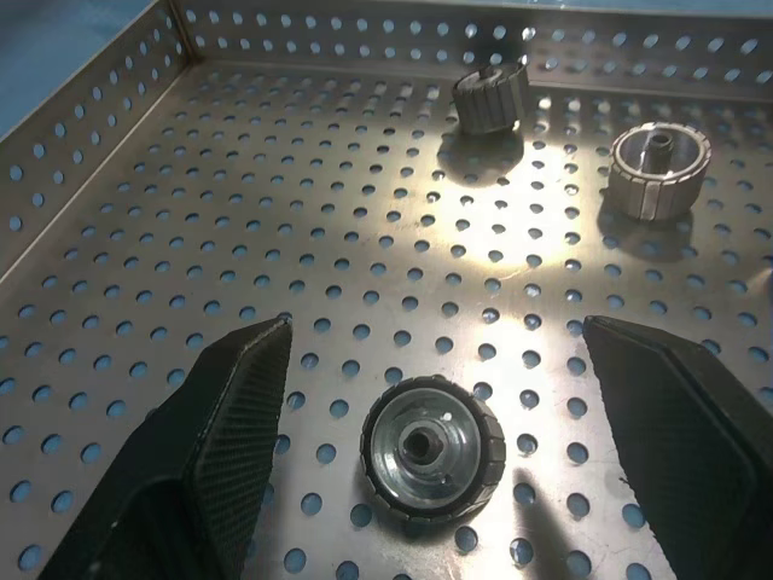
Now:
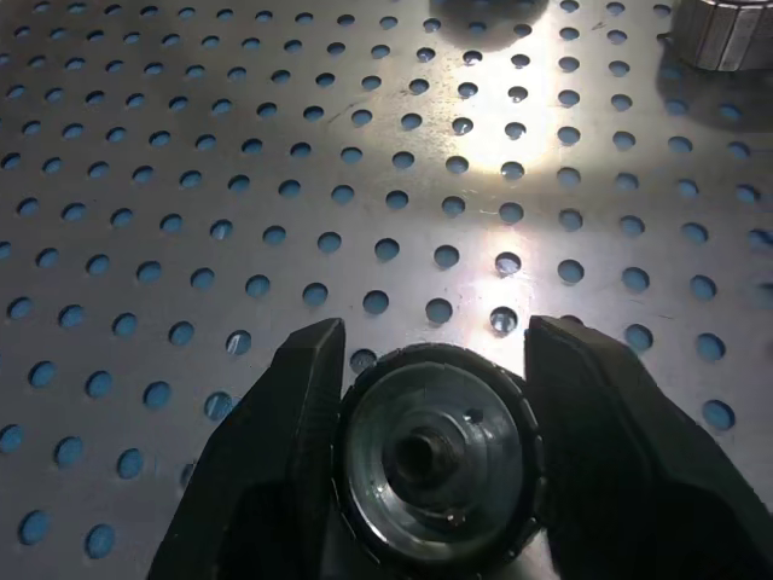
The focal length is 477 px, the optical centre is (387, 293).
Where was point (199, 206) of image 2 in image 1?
[268, 301]
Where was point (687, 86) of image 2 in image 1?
[620, 227]
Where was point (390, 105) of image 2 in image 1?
[407, 233]
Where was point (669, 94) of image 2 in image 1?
[606, 233]
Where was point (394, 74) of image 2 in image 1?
[410, 210]
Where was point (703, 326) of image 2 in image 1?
hidden
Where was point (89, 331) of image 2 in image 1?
hidden
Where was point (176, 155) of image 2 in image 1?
[252, 263]
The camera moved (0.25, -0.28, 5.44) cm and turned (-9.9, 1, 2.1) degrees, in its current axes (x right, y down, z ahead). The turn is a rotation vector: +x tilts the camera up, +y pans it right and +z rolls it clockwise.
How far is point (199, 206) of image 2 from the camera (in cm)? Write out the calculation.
In image 1: (268, 301)
Lens distortion: small
Without the rotation = (268, 301) rotated by (9.9, -1, -2.1) degrees = (257, 222)
Disparity in x = 257 - 199 = 58 px
Pixels from centre = 257 - 387 = -130 px
Depth = (focal length * move right - pixels from centre * move ahead) / disparity = (477 * 0.25 - (-130) * 5.44) / 58 = (119.25 - (-707.2)) / 58 = 826.45 / 58 = 14.2 cm
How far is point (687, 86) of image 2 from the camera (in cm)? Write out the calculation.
In image 1: (620, 227)
Lens distortion: small
Without the rotation = (620, 227) rotated by (9.9, -1, -2.1) degrees = (615, 132)
Disparity in x = 615 - 687 = -72 px
Pixels from centre = 615 - 387 = 228 px
Depth = (focal length * move right - pixels from centre * move ahead) / disparity = (477 * 0.25 - 228 * 5.44) / (-72) = (119.25 - 1240.32) / (-72) = -1121.07 / (-72) = 15.6 cm
